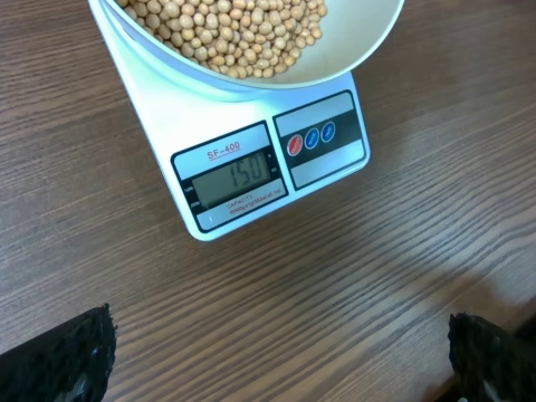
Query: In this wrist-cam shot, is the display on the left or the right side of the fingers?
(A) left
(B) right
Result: (A) left
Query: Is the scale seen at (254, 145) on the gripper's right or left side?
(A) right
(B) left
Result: (B) left
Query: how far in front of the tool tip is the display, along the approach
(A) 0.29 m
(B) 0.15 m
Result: (B) 0.15 m
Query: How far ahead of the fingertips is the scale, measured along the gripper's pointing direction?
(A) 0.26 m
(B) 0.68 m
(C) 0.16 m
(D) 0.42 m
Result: (C) 0.16 m
